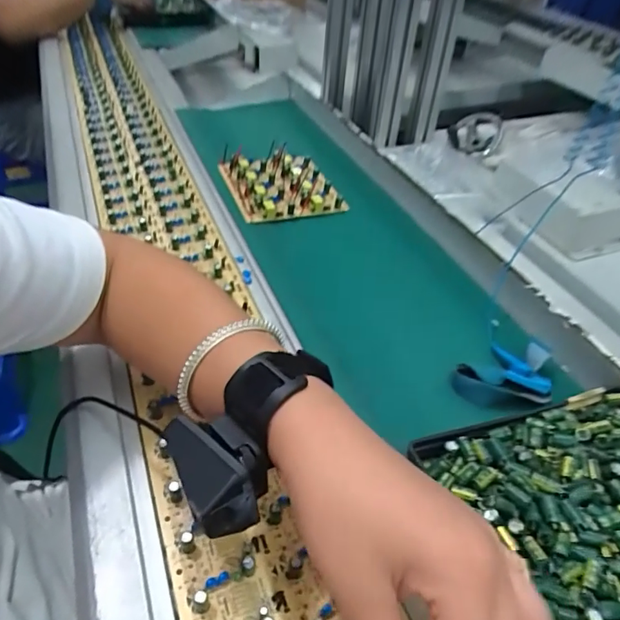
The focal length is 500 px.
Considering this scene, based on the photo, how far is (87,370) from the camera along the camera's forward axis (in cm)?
38.7

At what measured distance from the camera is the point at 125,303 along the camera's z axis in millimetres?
320

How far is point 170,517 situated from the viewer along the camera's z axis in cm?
30.8

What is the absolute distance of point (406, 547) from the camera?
0.595 feet

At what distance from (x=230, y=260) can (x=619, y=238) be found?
59.1 cm

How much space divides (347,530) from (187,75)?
1.457 m

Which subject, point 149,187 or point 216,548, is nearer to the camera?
point 216,548

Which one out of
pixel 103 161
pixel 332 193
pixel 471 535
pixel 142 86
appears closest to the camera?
pixel 471 535

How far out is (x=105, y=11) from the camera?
1233 mm

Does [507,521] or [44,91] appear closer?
[507,521]

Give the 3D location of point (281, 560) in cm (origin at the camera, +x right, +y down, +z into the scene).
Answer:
(-1.7, 15.1, 29.4)

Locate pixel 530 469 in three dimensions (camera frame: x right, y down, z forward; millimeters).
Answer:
(128, 94, 298)

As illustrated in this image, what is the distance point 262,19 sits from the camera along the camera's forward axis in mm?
1449

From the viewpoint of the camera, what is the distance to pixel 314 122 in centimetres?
77.6

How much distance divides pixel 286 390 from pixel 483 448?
0.143 meters

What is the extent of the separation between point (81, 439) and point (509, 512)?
0.275 m

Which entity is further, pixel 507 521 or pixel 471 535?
pixel 507 521

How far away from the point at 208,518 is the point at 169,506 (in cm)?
11.3

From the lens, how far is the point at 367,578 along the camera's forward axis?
0.187 metres

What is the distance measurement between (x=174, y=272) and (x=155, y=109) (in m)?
0.595

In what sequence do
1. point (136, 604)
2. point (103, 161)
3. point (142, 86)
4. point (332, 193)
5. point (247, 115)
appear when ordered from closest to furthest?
point (136, 604) < point (332, 193) < point (103, 161) < point (247, 115) < point (142, 86)

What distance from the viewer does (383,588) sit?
18.5 cm

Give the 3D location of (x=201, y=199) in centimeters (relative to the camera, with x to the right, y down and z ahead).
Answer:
(-13.1, -13.2, 60.5)
